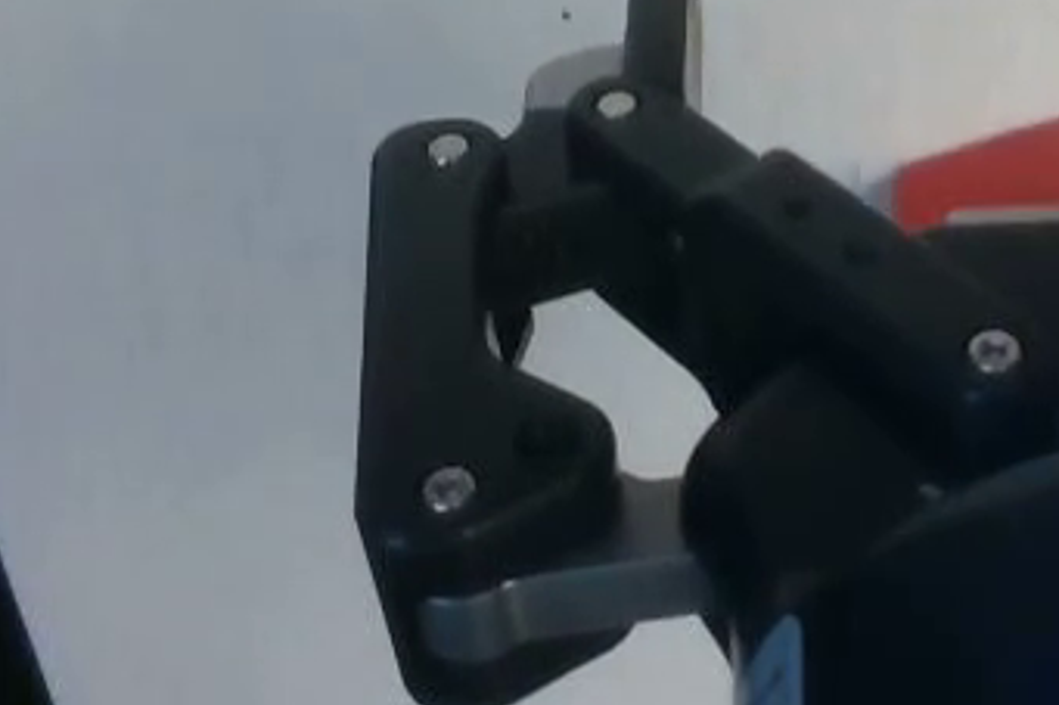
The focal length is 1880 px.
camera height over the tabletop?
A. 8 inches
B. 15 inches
B. 15 inches
